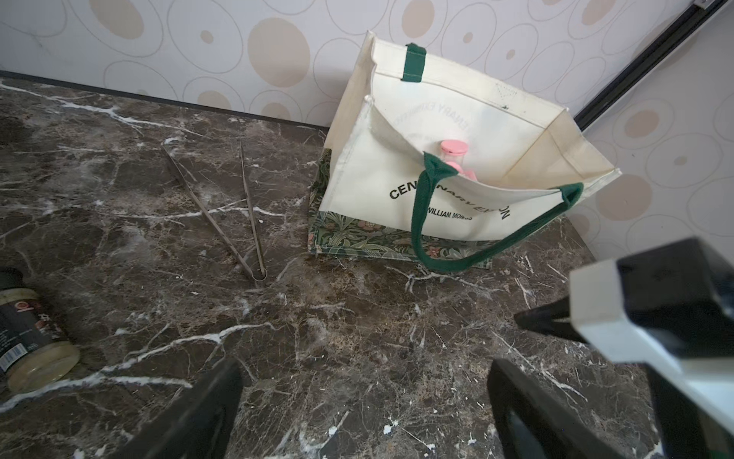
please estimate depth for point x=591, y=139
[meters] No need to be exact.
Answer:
Close to 0.68 meters.
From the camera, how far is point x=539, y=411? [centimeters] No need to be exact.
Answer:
The depth is 7 centimeters.
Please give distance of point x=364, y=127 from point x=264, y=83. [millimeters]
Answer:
About 359 millimeters apart.
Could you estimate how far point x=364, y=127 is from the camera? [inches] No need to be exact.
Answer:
Roughly 9 inches from the viewpoint.
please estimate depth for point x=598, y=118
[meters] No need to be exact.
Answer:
Maybe 0.66 meters.
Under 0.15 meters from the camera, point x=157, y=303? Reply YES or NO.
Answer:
NO
